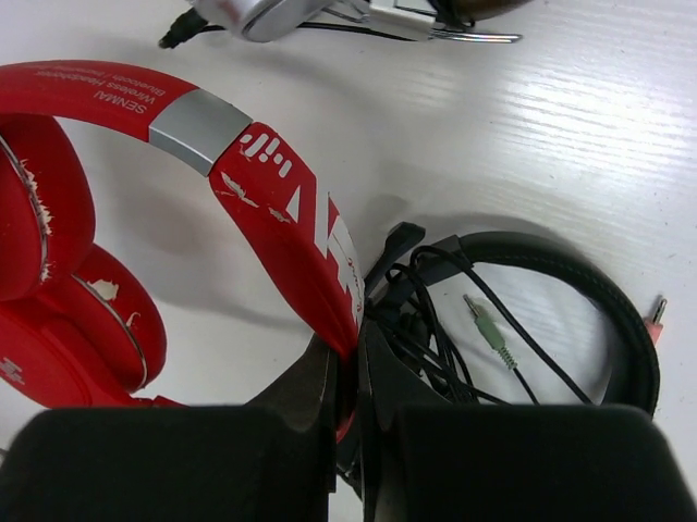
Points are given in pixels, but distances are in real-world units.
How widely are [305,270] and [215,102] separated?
0.04 m

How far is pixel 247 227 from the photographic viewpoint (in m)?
0.10

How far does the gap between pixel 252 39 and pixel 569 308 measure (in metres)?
0.21

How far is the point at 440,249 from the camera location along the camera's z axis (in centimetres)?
19.9

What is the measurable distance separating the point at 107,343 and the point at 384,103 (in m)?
0.17

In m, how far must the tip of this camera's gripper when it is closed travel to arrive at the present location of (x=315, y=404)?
0.07

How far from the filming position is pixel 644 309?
22.7cm

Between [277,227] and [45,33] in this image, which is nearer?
[277,227]

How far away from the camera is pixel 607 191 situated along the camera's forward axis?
0.685ft

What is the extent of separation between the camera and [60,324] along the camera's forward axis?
173mm

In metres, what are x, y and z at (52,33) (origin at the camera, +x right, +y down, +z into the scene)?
(-0.174, -0.134, 0.243)

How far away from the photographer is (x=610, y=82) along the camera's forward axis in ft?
0.62

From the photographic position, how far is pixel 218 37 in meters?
0.22

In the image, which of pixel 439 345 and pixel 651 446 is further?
pixel 439 345

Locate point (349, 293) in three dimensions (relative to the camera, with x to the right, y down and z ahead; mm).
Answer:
(-2, 7, 113)

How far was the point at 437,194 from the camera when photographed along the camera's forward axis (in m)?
0.23

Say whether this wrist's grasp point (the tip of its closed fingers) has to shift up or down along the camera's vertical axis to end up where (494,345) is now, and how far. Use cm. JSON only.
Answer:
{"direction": "down", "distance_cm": 2.2}

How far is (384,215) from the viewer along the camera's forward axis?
0.789 feet

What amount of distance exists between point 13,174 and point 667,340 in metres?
0.30

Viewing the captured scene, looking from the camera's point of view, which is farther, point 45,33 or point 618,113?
point 45,33

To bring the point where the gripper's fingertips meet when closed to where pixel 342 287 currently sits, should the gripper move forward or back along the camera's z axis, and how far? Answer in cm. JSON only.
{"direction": "back", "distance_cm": 4.0}

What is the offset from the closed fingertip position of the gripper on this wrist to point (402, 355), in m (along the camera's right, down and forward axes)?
(0.025, 0.022, 0.062)

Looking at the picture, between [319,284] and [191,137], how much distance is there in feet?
0.14

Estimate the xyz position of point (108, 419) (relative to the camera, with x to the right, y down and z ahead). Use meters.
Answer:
(-0.019, 0.012, 0.033)

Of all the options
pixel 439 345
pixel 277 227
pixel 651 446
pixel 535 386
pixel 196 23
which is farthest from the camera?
pixel 535 386

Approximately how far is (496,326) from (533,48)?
0.463ft

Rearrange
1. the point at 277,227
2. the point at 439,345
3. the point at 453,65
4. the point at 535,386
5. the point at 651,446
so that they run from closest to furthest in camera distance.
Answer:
the point at 651,446, the point at 277,227, the point at 453,65, the point at 439,345, the point at 535,386
